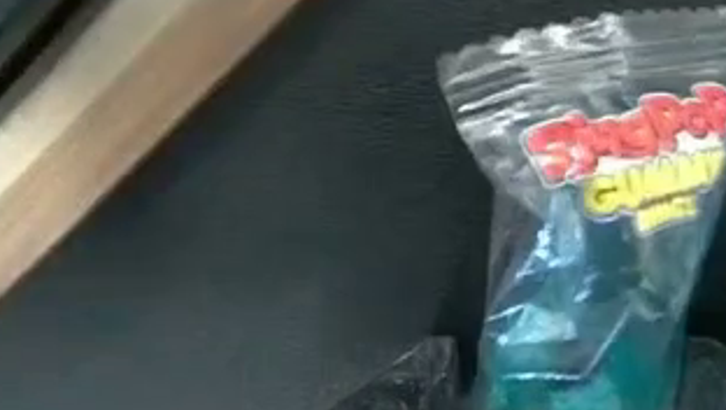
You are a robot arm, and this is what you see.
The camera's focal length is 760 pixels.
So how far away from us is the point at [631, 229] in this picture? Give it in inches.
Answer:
About 3.2 in
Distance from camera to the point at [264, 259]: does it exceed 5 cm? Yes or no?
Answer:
Yes
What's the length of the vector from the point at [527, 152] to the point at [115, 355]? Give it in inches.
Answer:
About 2.9 in
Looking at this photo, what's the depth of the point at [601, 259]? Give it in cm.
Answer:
About 8.4 cm
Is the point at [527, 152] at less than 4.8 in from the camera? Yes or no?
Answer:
Yes
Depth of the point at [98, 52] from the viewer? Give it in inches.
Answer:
About 4.1 in
